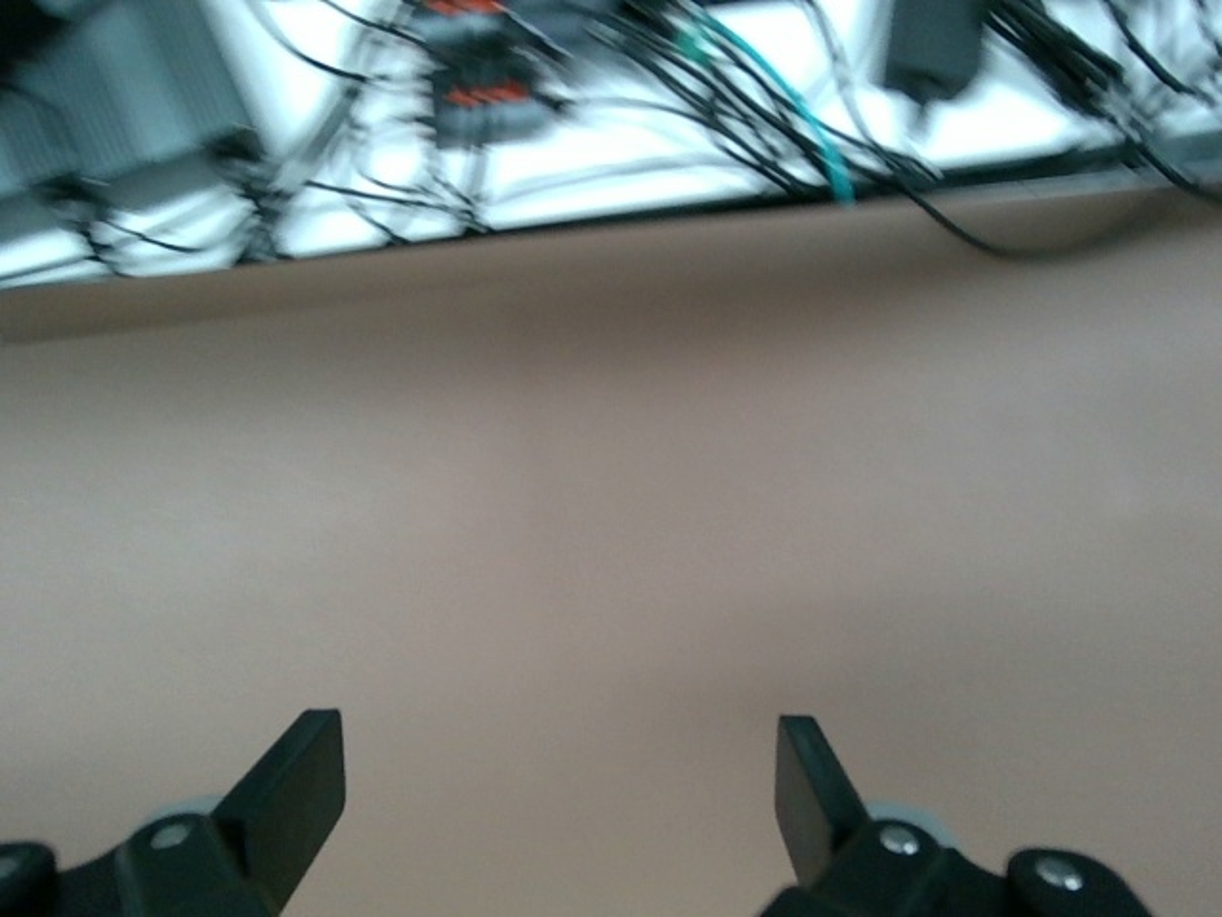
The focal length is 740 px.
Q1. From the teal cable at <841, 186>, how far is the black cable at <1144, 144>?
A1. ~238 millimetres

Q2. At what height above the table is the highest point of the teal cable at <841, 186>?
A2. ~82 millimetres

